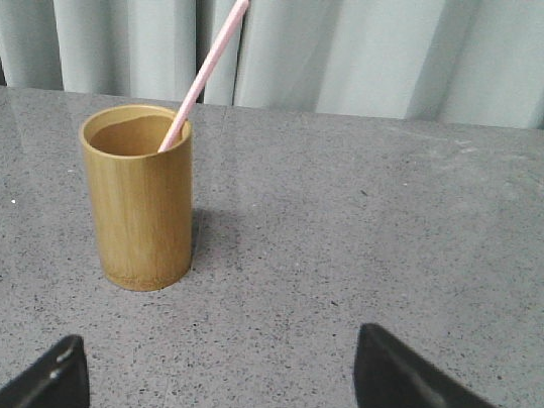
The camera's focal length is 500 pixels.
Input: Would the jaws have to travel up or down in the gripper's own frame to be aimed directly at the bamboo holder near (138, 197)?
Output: You'd move down.
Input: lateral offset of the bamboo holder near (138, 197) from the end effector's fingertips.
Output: It's 6.0 cm left.
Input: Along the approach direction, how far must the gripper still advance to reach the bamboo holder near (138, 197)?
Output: 23.5 cm in the pointing direction.
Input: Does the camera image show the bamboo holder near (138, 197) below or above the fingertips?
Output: In the camera image, the bamboo holder near (138, 197) is above the fingertips.
